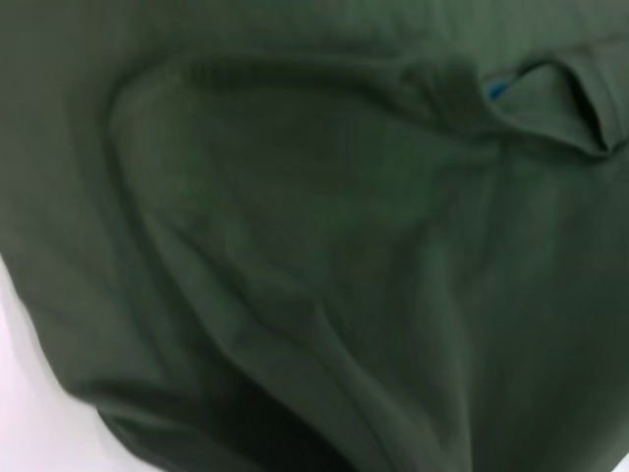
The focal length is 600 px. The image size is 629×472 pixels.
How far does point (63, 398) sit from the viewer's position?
0.225 meters

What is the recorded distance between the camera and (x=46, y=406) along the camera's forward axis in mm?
221

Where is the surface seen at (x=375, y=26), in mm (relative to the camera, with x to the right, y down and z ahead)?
(37, -115, 325)

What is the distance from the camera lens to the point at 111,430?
230mm

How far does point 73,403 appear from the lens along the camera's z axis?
22.7 cm

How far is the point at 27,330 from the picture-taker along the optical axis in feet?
0.724

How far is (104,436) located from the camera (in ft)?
0.759

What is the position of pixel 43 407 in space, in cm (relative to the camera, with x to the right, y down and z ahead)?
(-9.6, 6.1, 22.1)

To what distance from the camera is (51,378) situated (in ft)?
0.736

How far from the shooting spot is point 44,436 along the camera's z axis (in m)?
0.220

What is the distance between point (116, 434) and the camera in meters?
0.231

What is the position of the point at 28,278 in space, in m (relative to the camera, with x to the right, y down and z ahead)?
(-0.104, 0.015, 0.225)
